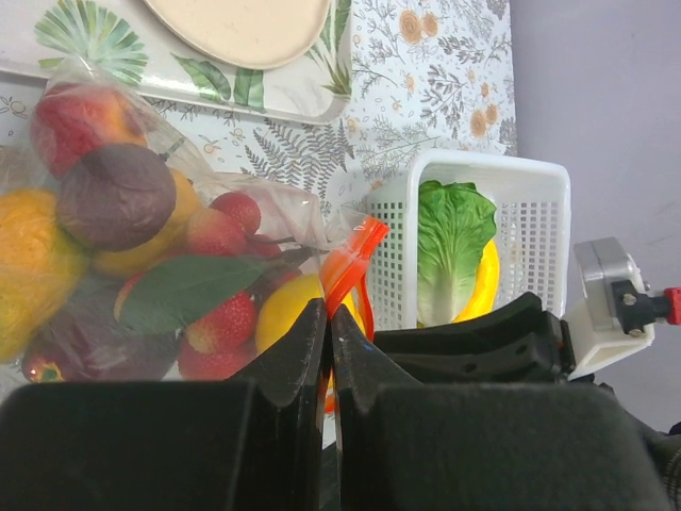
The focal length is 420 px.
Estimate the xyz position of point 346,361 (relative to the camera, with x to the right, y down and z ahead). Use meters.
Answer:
(0.003, 0.022, 0.088)

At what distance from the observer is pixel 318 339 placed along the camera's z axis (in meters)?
0.10

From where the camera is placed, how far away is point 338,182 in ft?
1.53

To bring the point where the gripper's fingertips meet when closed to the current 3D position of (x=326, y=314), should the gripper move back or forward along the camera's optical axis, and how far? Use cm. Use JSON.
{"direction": "back", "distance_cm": 2.3}

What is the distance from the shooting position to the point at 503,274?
0.66m

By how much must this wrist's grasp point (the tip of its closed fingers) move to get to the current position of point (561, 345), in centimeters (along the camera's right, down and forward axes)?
(13.8, 3.3, 9.7)

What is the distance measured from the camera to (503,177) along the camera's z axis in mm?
535

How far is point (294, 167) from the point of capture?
42.6cm

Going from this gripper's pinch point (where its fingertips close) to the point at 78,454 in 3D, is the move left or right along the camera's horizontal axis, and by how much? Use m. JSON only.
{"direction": "left", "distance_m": 0.017}

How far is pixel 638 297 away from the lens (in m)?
0.20

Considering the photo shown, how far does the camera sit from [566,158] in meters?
0.68

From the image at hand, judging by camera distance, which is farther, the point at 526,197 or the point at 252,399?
the point at 526,197

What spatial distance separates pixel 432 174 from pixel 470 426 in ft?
1.43

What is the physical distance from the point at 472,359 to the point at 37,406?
256mm

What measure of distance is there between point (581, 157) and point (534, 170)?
20.0 centimetres

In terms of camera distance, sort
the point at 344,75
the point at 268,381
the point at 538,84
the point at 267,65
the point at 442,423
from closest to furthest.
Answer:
the point at 442,423 → the point at 268,381 → the point at 267,65 → the point at 344,75 → the point at 538,84

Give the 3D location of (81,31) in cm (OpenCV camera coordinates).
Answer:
(-18.0, -16.4, 29.6)

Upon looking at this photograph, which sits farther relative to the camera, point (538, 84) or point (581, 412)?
point (538, 84)

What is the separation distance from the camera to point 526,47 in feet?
2.23

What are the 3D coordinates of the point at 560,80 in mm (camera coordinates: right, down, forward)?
(362, -284, 655)

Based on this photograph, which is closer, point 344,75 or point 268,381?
point 268,381

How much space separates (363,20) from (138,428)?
521mm

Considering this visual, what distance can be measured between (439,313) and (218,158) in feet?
0.96

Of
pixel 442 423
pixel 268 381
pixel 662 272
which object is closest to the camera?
pixel 442 423

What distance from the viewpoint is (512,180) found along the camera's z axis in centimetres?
56.8

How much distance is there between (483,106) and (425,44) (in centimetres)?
14.9

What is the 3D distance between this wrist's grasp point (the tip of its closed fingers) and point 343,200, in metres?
0.33
